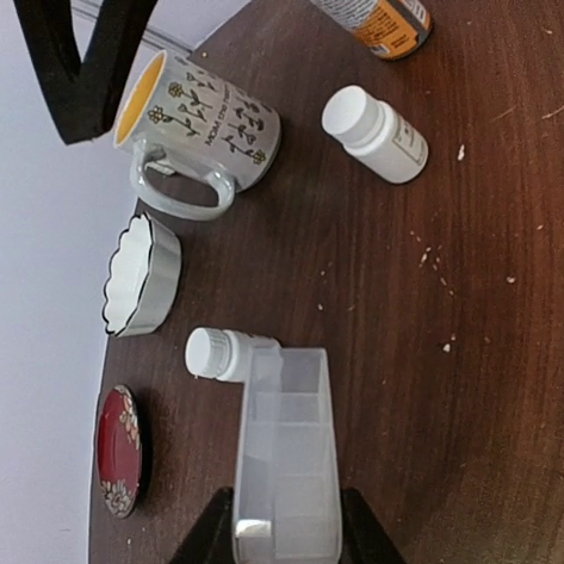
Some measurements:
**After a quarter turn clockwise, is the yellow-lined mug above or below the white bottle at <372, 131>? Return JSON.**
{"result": "above"}

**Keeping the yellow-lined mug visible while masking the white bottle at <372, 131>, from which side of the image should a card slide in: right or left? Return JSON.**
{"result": "right"}

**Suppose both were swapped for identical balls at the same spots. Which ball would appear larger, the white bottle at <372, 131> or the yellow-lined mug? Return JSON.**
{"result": "the white bottle"}

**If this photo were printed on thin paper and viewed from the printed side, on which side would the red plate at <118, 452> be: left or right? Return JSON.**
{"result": "left"}

